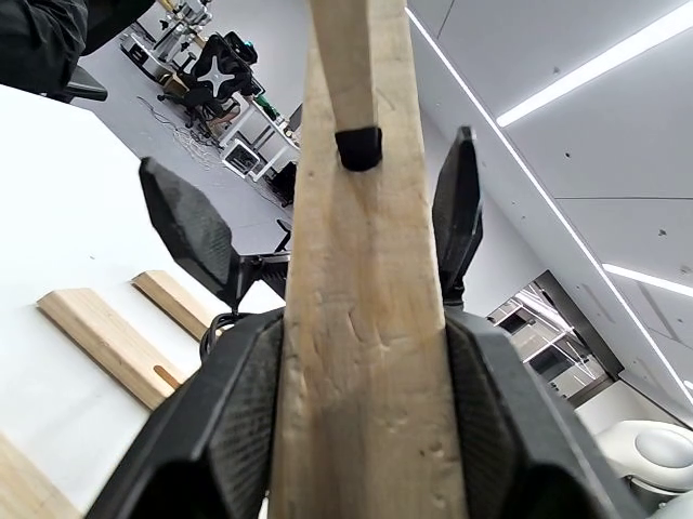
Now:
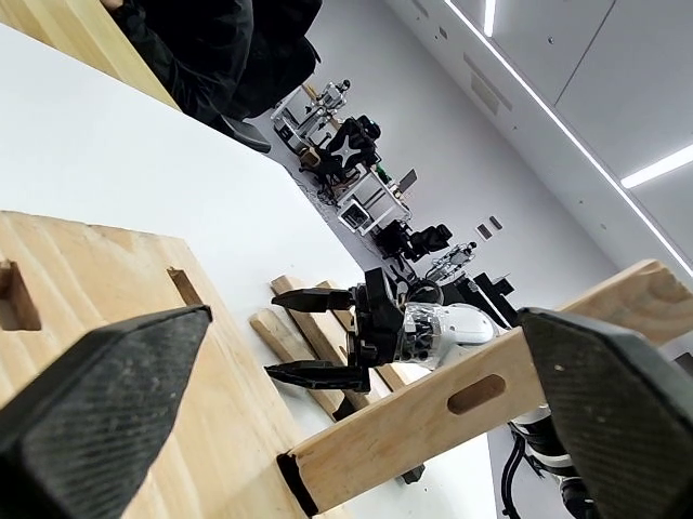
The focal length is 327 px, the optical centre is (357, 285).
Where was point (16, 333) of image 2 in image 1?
out of view
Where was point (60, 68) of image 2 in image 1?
out of view
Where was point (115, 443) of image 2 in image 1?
on the gripper
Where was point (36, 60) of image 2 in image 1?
out of view
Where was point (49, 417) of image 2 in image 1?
on the gripper
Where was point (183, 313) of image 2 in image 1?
on the gripper
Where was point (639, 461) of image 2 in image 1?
on the gripper
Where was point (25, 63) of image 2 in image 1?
out of view
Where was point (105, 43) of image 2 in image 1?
out of view
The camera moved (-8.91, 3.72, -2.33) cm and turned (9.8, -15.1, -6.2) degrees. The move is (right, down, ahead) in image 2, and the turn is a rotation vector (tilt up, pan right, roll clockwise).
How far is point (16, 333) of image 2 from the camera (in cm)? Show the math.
In image 1: out of view, so can't triangulate
Depth: about 12.9 cm
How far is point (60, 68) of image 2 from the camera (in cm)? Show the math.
In image 1: out of view, so can't triangulate
Depth: about 30.8 cm
